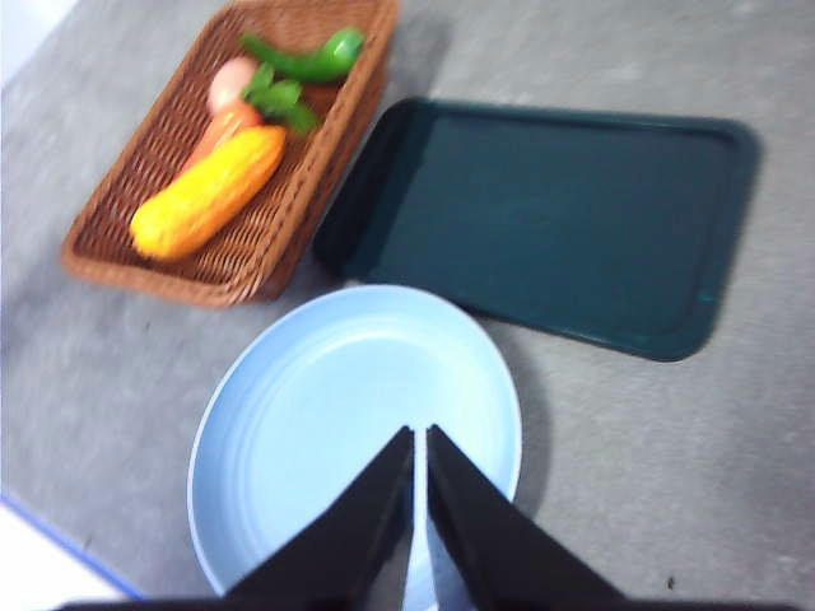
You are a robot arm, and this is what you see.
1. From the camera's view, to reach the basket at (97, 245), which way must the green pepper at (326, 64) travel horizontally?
left
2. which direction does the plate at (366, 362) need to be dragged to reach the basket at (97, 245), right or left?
left
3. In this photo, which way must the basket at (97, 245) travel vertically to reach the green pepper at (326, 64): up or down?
up
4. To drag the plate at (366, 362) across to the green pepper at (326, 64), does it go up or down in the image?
up
